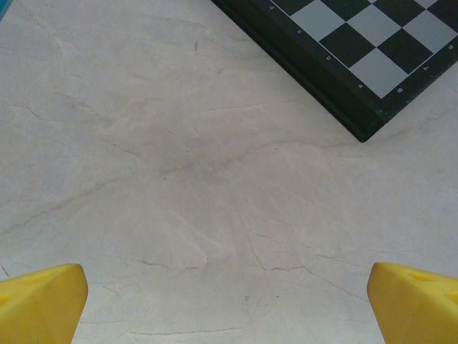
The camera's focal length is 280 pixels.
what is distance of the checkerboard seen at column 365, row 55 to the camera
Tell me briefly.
About 10.4 inches from the camera.

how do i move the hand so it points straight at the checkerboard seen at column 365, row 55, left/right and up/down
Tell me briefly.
Adjust 5.2 inches right and 2.2 inches up.

